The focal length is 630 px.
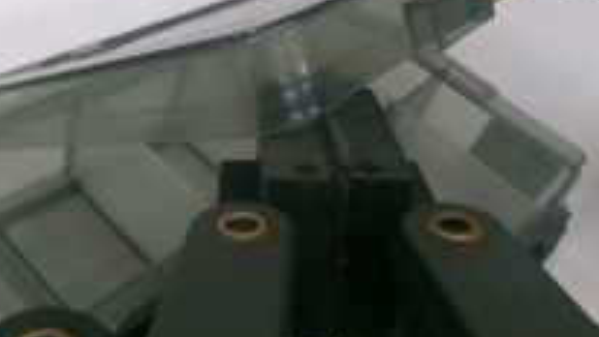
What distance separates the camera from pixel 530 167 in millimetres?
246

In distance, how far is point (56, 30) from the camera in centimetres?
27.2

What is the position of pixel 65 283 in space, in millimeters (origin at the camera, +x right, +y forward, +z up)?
(-72, 191, -35)

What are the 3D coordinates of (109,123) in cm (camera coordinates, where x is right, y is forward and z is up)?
(-3.3, 10.5, 0.8)

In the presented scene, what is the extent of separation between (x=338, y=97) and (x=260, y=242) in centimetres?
3.2

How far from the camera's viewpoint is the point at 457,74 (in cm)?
27.6

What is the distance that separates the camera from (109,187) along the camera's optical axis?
0.203 metres

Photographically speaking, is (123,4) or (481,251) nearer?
(481,251)

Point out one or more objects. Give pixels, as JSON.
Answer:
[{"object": "lid", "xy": [268, 33]}]

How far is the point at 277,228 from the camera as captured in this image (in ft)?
0.231

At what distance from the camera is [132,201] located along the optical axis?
0.198 m

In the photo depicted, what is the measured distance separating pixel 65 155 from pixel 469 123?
16.0 centimetres

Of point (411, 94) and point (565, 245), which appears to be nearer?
point (411, 94)

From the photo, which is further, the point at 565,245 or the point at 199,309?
the point at 565,245

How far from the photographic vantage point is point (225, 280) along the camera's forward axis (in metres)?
0.062

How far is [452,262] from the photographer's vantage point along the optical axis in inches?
2.63

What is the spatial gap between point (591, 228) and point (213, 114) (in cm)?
25.3

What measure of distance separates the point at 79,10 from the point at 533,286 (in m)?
0.272
